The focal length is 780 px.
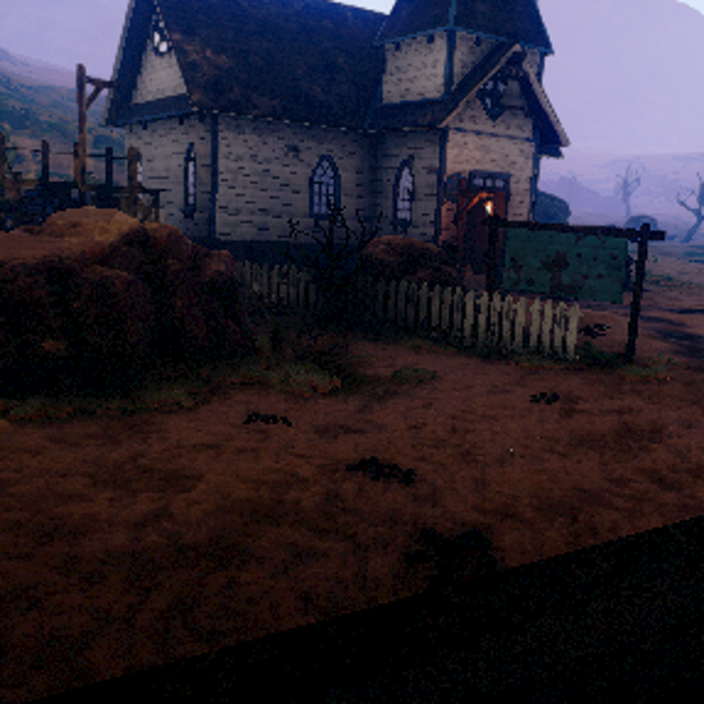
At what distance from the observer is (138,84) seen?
3161cm

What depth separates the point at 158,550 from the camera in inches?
212

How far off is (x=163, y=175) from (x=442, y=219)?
11.0m

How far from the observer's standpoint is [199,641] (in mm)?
4363

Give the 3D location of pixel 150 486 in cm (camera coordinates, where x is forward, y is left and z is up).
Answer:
(656, 162, -110)

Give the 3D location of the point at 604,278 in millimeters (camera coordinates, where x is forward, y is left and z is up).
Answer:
(13390, -4431, 1288)

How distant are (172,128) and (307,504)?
80.7ft

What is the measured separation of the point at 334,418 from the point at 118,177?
3923 centimetres

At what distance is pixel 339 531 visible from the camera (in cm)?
587

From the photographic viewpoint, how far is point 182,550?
215 inches

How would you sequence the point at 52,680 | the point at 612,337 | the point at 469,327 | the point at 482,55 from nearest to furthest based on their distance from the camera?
the point at 52,680 < the point at 469,327 < the point at 612,337 < the point at 482,55

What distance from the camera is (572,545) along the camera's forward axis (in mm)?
5771

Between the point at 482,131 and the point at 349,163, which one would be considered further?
the point at 349,163

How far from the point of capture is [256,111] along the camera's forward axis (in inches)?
992

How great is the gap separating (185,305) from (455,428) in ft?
13.6

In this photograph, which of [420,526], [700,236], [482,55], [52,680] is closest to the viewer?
[52,680]

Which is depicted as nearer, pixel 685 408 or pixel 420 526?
pixel 420 526

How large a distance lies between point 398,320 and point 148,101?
65.4 feet

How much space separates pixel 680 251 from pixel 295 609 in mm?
61538

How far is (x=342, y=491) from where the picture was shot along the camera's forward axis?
666 cm

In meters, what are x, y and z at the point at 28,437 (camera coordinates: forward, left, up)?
(7.69, 3.03, -0.81)

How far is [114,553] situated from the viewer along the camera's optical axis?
212 inches

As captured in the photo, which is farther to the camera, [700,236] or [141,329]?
[700,236]
